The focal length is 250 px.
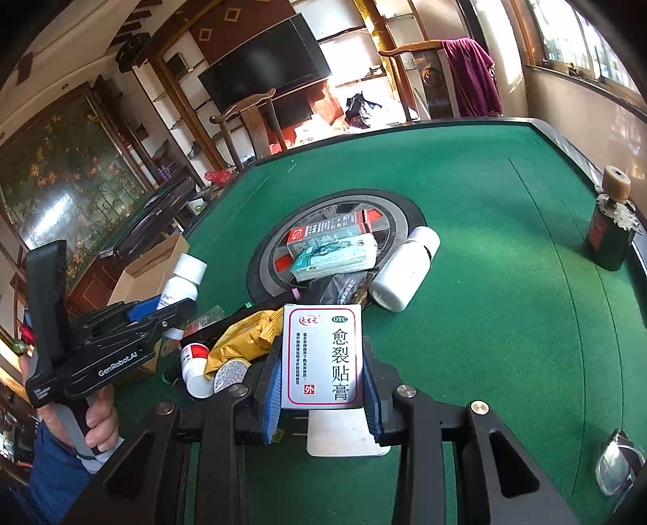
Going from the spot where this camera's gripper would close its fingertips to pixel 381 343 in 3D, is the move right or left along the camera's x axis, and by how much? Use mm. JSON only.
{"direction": "right", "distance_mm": 49}

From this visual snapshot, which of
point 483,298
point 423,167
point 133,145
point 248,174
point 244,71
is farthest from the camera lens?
point 133,145

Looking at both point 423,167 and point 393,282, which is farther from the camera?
point 423,167

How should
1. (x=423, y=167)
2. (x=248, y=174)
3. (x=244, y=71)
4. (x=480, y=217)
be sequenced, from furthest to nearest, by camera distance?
1. (x=244, y=71)
2. (x=248, y=174)
3. (x=423, y=167)
4. (x=480, y=217)

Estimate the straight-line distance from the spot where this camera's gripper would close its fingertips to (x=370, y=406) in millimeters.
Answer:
54

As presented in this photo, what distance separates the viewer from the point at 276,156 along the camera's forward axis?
26.98 inches

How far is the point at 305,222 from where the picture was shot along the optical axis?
1.174 ft

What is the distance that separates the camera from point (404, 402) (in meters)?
0.07

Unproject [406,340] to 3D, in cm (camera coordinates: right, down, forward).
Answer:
(6.9, 4.8, 18.5)

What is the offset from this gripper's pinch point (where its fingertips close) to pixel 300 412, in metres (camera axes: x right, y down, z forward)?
(-0.016, 0.070, 0.048)

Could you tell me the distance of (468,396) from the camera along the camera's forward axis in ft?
0.44

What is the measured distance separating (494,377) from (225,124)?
1.14 meters

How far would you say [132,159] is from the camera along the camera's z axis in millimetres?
2308

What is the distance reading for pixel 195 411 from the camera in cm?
6.7

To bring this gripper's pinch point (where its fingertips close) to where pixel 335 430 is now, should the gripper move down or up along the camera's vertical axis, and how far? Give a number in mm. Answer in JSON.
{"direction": "down", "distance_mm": 62}

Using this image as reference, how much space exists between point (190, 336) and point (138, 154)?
362.0 centimetres

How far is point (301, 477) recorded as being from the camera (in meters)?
0.14

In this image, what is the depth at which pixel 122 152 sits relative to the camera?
215.9 centimetres

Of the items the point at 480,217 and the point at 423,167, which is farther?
the point at 423,167

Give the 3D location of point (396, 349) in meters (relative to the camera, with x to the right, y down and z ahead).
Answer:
(0.060, 0.055, 0.184)

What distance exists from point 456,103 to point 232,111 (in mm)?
1002

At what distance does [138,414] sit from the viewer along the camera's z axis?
235 millimetres

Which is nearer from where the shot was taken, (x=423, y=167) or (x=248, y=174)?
(x=423, y=167)

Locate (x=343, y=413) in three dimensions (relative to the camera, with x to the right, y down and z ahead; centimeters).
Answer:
(1.6, 8.8, 14.6)

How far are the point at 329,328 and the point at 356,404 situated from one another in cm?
3.4

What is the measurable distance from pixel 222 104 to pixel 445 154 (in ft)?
8.22

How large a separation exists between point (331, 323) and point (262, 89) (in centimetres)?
244.1
